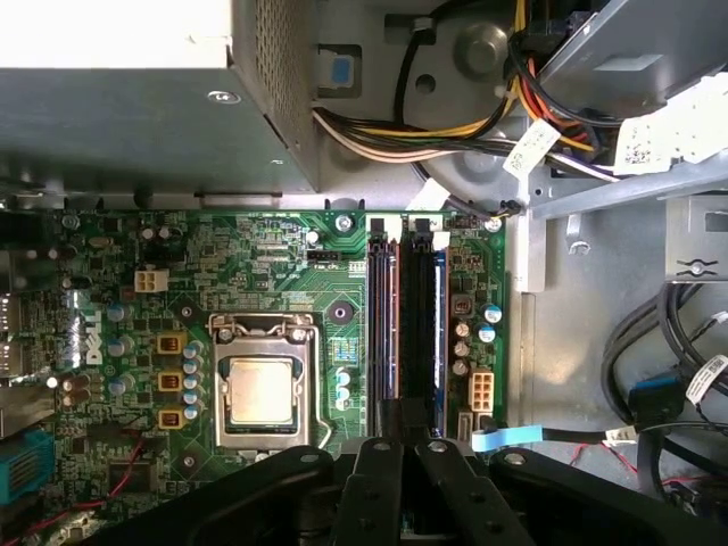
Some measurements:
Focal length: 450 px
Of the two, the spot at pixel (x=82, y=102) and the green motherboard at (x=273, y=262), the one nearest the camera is the spot at pixel (x=82, y=102).
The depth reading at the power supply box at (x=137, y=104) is 9.3cm.
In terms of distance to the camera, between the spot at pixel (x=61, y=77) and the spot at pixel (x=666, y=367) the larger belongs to the spot at pixel (x=666, y=367).
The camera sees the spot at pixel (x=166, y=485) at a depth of 22.3cm.
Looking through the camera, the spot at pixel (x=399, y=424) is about 13.8cm away.
